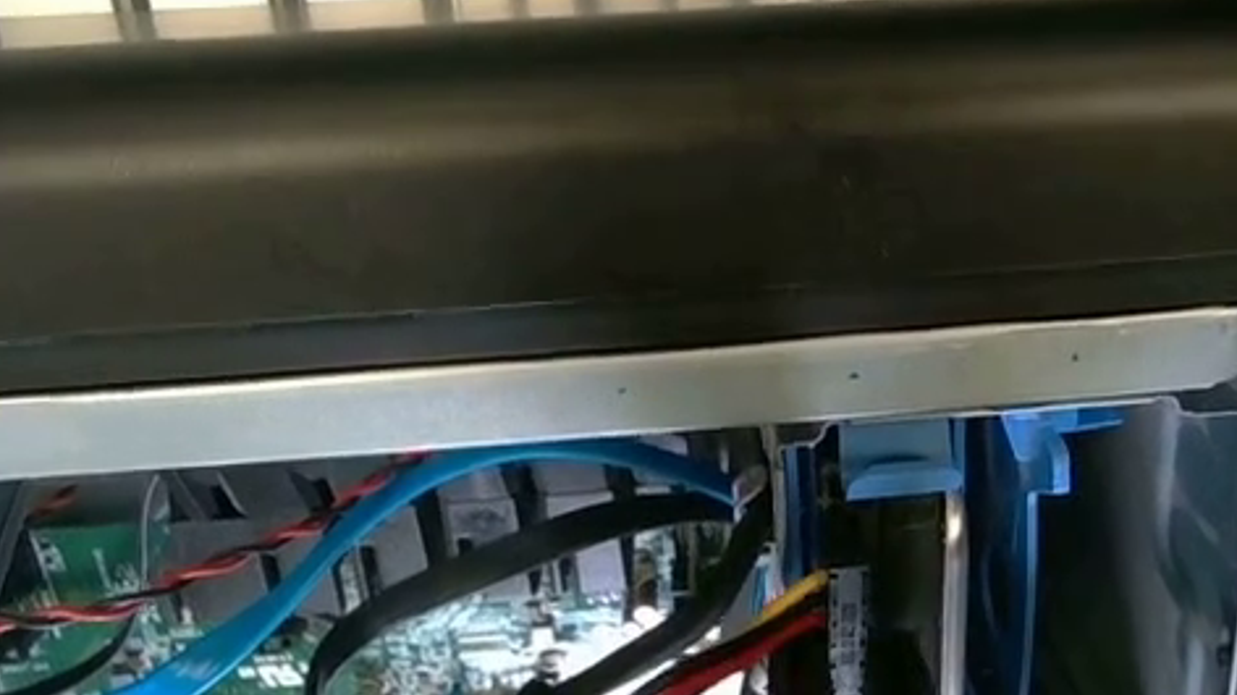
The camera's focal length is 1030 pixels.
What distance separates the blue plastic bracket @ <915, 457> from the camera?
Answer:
The distance between the lens and the blue plastic bracket @ <915, 457> is 0.145 metres.
